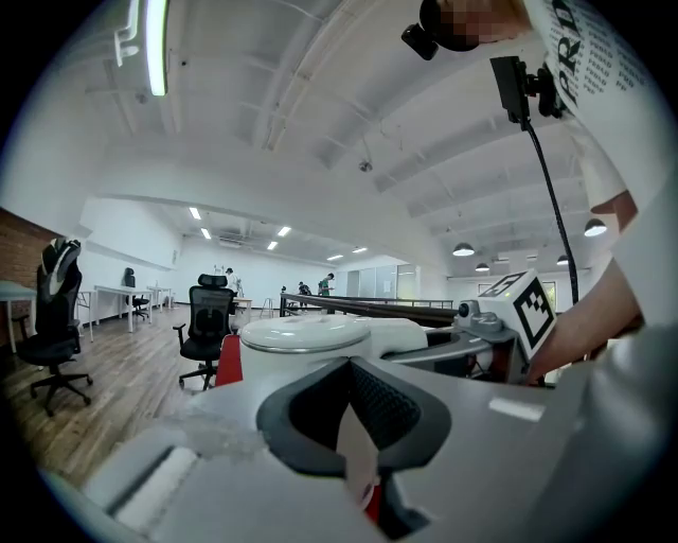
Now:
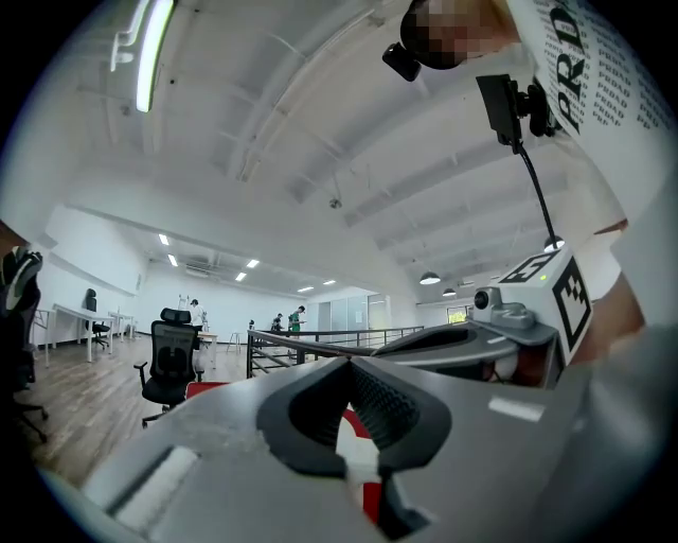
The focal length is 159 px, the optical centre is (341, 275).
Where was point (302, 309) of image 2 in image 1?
[331, 276]
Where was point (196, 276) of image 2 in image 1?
[229, 247]
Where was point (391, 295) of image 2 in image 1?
[422, 266]
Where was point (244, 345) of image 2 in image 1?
[276, 310]
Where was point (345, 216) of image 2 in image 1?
[376, 181]
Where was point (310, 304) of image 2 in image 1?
[340, 272]
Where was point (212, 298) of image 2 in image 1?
[245, 267]
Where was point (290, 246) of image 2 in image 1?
[320, 212]
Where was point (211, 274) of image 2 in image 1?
[243, 244]
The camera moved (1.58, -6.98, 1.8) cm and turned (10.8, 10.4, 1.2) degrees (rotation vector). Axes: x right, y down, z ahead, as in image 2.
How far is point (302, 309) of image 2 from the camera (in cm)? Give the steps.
In image 1: (331, 276)
Lens distortion: small
Without the rotation = (331, 276) rotated by (-10.8, -10.4, -1.2) degrees = (301, 307)
Shift in y = 307 - 309 = -2 px, too small to triangulate
Estimated depth ≈ 473.1 cm
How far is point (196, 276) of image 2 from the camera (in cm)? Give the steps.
In image 1: (229, 247)
Lens distortion: too large to triangulate
Estimated depth ≈ 429.8 cm
